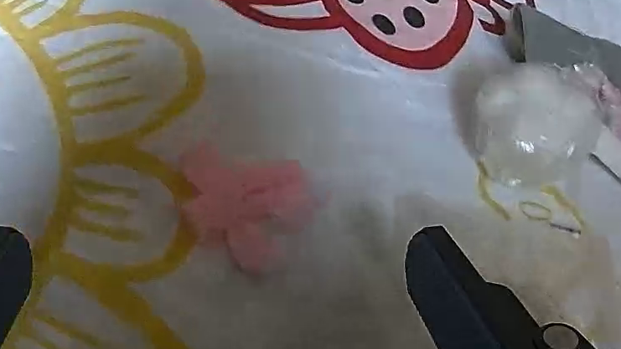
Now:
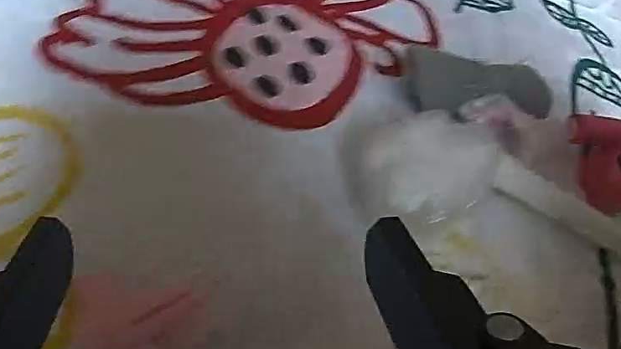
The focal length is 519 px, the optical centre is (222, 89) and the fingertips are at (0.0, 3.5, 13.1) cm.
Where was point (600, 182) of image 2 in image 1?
out of view
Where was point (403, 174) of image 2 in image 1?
[521, 116]
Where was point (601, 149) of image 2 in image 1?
out of view
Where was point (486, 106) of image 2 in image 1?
[584, 73]
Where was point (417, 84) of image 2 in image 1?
[525, 42]
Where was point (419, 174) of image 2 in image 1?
[536, 118]
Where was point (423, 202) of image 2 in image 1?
[536, 145]
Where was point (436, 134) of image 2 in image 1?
[553, 85]
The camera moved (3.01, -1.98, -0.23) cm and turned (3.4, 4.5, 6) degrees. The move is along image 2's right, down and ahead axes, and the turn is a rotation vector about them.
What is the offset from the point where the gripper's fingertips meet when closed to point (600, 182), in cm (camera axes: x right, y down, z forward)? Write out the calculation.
Match in image 1: out of view, so can't triangulate
Depth by eye: about 20.2 cm
Right of the camera: about 18.6 cm
Down from the camera: about 4.6 cm
Offset = (right, down, depth) - fingertips = (18.6, 4.6, 20.2) - (0.0, 3.5, 13.1) = (18.6, 1.1, 7.1) cm
Is that point where the fingertips would close? no
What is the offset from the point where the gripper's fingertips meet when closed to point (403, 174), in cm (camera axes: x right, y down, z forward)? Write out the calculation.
Match in image 1: (521, 116)
Lens distortion: too large to triangulate
Depth by eye: about 16.1 cm
Right of the camera: about 5.9 cm
Down from the camera: about 2.8 cm
Offset = (right, down, depth) - fingertips = (5.9, 2.8, 16.1) - (0.0, 3.5, 13.1) = (5.9, -0.7, 3.0) cm
Is that point where the fingertips would close? no
